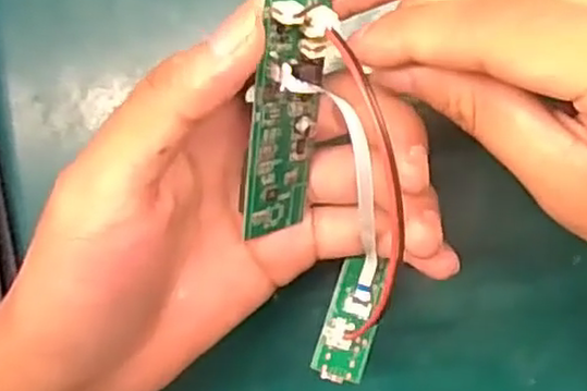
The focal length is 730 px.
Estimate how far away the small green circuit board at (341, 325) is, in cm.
24.3
